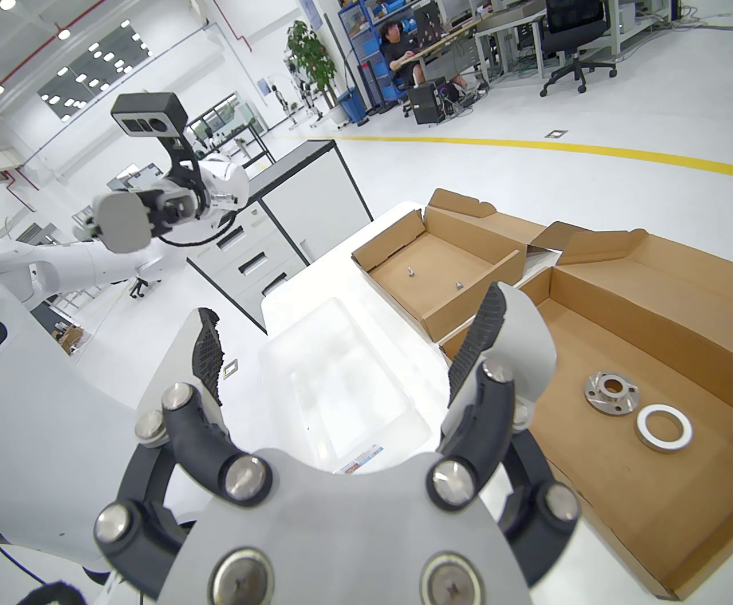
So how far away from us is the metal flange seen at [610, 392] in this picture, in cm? 30.1
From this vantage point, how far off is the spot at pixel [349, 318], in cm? 63.8
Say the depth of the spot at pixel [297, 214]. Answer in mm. 1153
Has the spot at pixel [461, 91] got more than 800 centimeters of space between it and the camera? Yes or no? no
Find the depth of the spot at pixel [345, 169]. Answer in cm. 111.9
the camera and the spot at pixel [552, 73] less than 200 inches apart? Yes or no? yes
